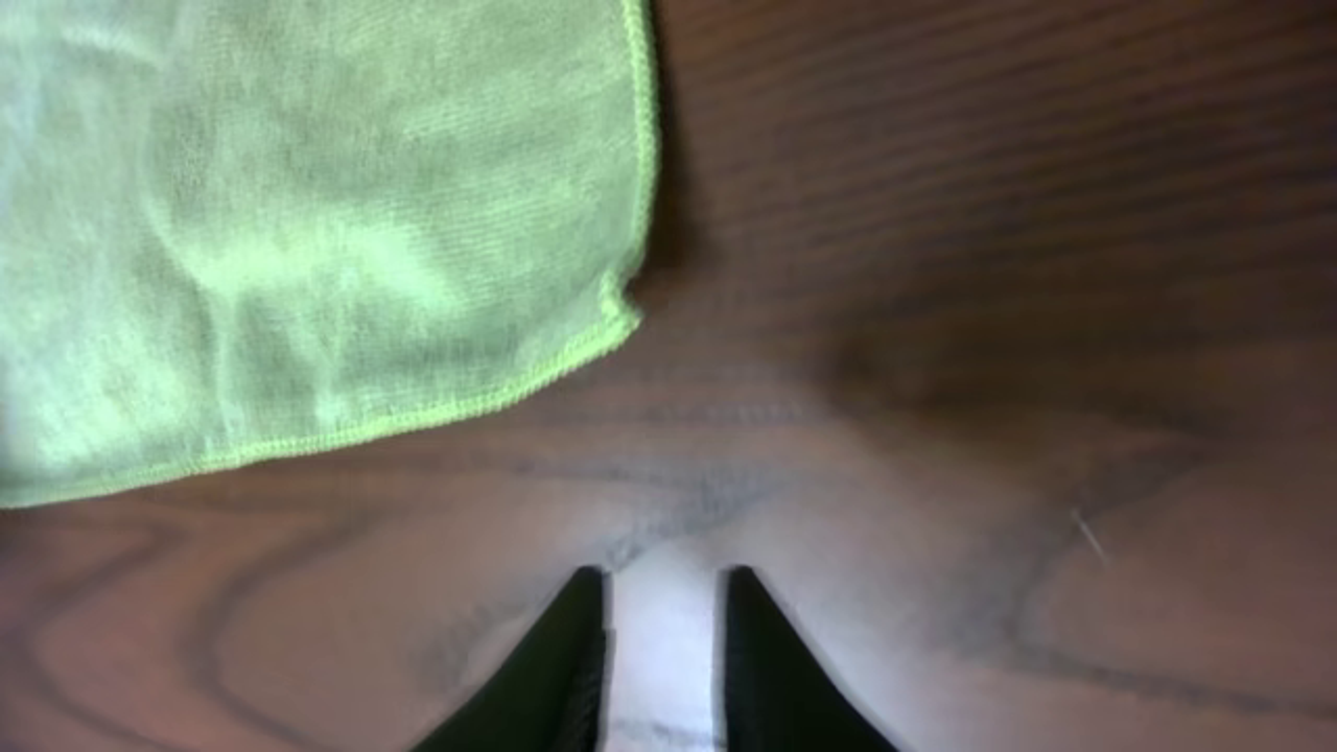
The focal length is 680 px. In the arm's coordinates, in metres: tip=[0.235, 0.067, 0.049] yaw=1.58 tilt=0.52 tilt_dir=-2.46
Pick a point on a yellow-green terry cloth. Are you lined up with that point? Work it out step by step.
Yellow-green terry cloth: at (326, 184)
Spot straight below the gripper: (754, 520)
Offset right in the picture ~ -0.114 m
Offset up in the picture ~ 0.081 m
Picture right, in the arm's axes = (cos(yaw), sin(yaw)) = (cos(1.58), sin(1.58)) = (-0.009, 1.000)
Picture up, in the arm's axes = (-sin(yaw), cos(yaw)) = (-1.000, -0.009)
Move = offset right * picture right + offset up * picture up = -0.114 * (-0.009, 1.000) + 0.081 * (-1.000, -0.009) = (-0.080, -0.115) m
Target = tip + move = (0.235, 0.067) + (-0.080, -0.115) = (0.155, -0.048) m
Length of the move = sqrt((-0.080)**2 + (-0.115)**2) = 0.140 m
Lined up (within 0.02 m)? 0.140 >= 0.02, so no
